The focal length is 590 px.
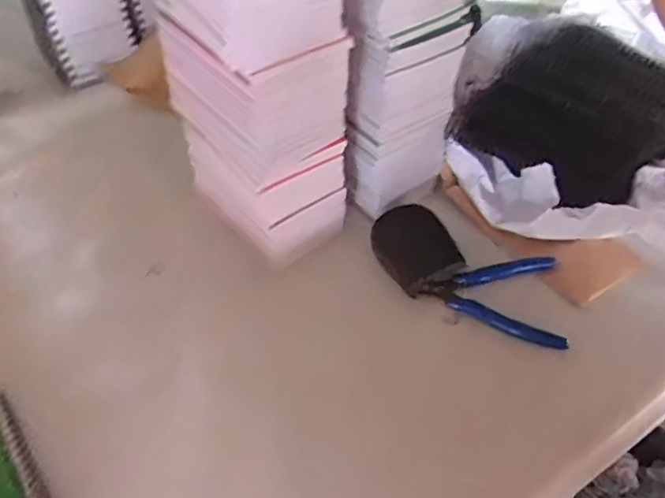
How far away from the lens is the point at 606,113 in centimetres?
50.4

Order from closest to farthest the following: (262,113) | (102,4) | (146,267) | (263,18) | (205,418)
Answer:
(263,18), (262,113), (205,418), (146,267), (102,4)

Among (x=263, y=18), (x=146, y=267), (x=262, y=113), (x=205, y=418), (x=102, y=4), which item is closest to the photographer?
(x=263, y=18)

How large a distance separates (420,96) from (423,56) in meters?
0.036

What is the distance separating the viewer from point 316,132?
0.436 metres

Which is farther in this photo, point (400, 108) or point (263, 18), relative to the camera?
point (400, 108)

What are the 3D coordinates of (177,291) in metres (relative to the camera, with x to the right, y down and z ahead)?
(-0.136, 0.038, 0.520)

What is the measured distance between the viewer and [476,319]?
47.4 cm

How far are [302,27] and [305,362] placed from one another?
10.01 inches

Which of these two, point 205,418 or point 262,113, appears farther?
point 205,418

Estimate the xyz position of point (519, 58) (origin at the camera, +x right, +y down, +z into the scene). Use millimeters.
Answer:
(170, -174, 538)

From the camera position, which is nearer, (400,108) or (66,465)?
(66,465)

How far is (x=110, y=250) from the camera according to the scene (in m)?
0.558

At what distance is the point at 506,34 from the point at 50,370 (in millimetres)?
527

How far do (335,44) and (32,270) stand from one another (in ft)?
1.126

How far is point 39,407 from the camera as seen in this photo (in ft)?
1.466

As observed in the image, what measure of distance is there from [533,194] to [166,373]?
0.343m

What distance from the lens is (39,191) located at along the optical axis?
0.583 meters

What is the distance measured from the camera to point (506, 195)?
1.811ft

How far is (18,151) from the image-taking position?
612 millimetres

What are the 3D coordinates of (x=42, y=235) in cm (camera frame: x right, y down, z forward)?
(-27.2, -1.2, 55.5)

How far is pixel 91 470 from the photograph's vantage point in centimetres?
41.3

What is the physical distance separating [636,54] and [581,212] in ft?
0.613
